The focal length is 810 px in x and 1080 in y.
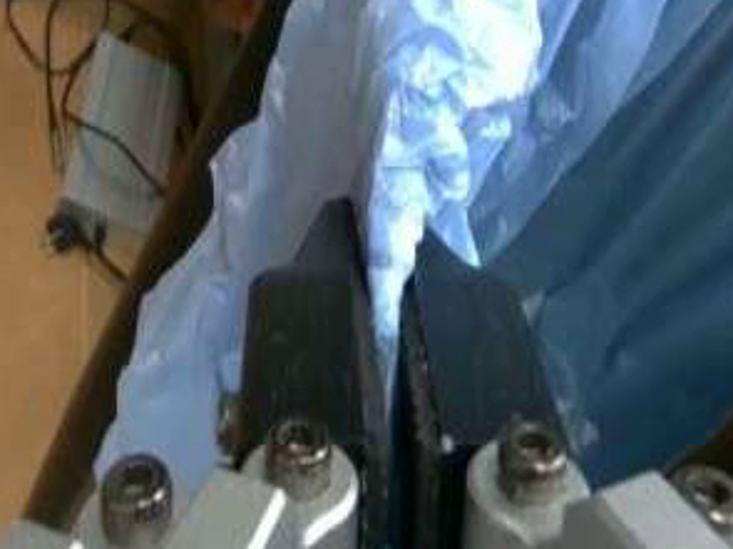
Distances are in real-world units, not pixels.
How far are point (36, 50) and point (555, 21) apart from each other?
3.599 feet

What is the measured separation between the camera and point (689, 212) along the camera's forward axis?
232 mm

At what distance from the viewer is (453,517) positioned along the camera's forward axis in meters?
0.096

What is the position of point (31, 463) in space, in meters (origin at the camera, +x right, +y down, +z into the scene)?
(-0.377, 0.160, 0.881)

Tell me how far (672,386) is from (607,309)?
2.5cm

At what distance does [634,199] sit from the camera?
0.759ft

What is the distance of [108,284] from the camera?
1028 millimetres

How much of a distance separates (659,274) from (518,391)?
0.154 m

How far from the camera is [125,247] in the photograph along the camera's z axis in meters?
1.052

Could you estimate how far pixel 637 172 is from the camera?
8.94 inches

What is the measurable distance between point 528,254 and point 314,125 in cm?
9.6

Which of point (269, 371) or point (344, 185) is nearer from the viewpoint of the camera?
point (269, 371)

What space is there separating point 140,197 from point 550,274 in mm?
897

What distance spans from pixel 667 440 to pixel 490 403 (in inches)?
6.70

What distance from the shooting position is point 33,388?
917mm

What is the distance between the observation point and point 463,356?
104 mm

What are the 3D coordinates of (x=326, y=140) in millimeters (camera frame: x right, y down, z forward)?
(-7, -19, 148)

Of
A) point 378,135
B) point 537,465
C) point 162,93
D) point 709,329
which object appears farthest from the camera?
point 162,93

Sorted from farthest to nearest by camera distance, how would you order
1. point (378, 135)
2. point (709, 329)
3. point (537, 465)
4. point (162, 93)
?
point (162, 93), point (709, 329), point (378, 135), point (537, 465)

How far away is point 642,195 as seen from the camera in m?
0.231

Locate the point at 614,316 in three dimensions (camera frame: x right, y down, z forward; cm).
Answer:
(7.4, 0.9, 24.6)

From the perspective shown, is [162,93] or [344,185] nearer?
[344,185]

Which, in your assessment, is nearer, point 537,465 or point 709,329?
point 537,465
